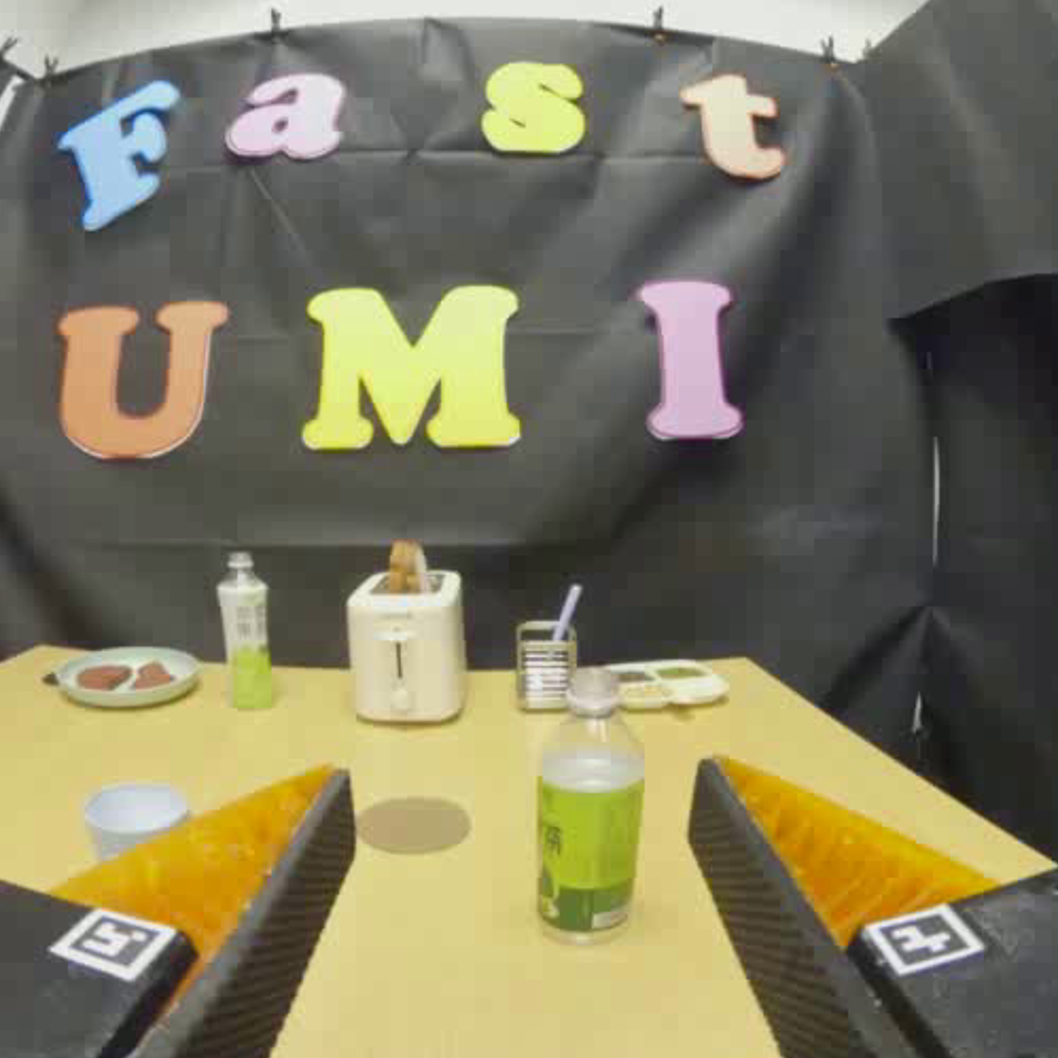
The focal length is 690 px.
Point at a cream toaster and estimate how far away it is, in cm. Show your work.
Pixel: (406, 643)
Endpoints: (350, 649), (464, 645)
Span in pixels = sqrt((464 - 350)^2 + (649 - 645)^2) = 114 px
Actual span ≈ 13.2 cm
Distance from the camera = focal length * actual span / span in pixels = 690 * 13.2 / 114 = 79.9 cm
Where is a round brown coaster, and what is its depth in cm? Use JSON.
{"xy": [416, 823], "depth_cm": 51.0}
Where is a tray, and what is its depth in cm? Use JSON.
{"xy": [671, 685], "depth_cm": 81.3}
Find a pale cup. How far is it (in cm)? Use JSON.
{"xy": [134, 817], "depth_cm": 32.7}
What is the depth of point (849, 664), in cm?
105.1
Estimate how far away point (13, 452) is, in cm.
95.7
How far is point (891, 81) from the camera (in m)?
0.940
